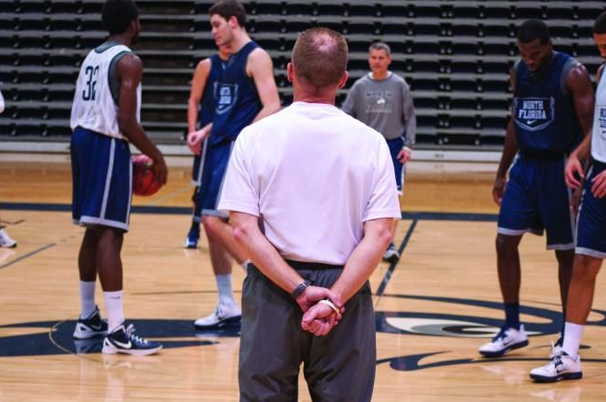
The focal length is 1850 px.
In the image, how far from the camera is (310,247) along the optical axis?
4518mm

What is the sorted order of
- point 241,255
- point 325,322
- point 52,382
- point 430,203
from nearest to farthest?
point 325,322 < point 52,382 < point 241,255 < point 430,203

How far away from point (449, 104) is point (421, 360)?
17.8 m

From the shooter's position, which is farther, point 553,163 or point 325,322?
point 553,163

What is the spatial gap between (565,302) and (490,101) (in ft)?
57.9

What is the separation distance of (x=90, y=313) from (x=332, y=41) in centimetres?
523

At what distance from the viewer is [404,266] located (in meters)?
13.5

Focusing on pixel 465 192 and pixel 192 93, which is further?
pixel 465 192

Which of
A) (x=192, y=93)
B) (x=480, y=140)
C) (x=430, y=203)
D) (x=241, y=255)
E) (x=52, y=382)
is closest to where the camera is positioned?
(x=52, y=382)

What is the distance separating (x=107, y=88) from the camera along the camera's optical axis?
8767 mm

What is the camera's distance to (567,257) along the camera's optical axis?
29.6 feet

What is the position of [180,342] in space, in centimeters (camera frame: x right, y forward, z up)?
(-62, 948, -73)

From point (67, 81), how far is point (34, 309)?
17295 millimetres

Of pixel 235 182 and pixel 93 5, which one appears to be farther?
pixel 93 5

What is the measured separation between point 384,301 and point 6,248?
13.0 feet

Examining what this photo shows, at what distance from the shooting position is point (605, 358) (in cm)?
910

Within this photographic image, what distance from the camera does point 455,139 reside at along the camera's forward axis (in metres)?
26.1

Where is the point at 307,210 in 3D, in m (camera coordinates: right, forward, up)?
(0.01, 4.50, -0.02)

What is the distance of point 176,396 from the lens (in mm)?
7809

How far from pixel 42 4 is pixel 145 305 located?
1788 cm

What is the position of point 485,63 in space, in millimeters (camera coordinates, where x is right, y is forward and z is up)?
(2651, 26869, 1990)

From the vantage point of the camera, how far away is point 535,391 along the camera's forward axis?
26.5 ft

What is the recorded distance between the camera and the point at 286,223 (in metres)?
4.52
